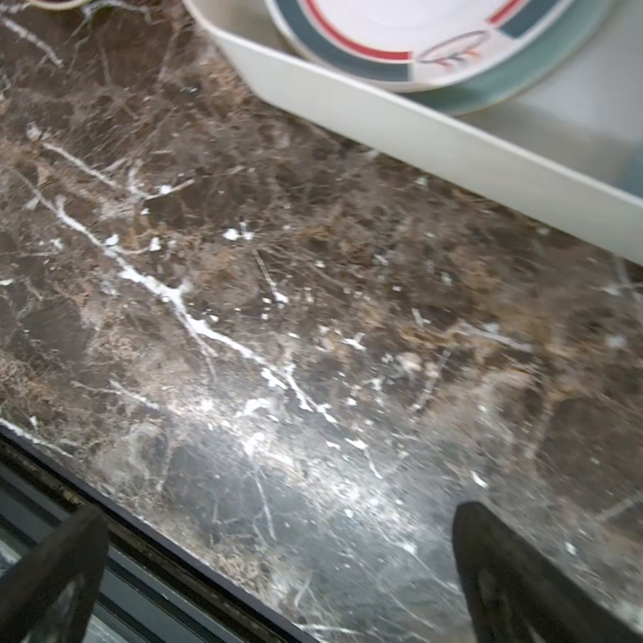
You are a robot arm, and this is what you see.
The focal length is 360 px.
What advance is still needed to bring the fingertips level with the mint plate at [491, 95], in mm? The remaining forward travel before the fingers are even with the mint plate at [491, 95] is 153 mm.
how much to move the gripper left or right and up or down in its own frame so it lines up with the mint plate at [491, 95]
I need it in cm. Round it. To center the mint plate at [491, 95] on the tool axis, the gripper moves 11 cm right and 10 cm up.
